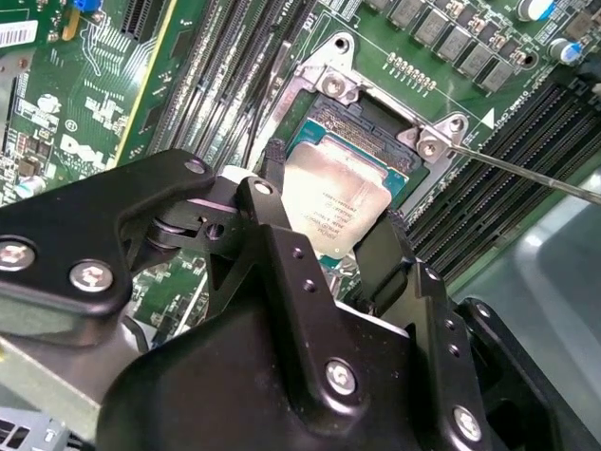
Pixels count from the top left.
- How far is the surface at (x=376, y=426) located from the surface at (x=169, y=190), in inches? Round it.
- around 3 inches
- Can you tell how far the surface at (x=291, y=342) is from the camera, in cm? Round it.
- around 7 centimetres
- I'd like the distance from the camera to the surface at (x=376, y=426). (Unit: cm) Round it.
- around 7 centimetres
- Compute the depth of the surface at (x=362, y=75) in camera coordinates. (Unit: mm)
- around 144 millimetres
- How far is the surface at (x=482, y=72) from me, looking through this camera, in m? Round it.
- around 0.14 metres
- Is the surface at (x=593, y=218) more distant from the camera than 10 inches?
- no
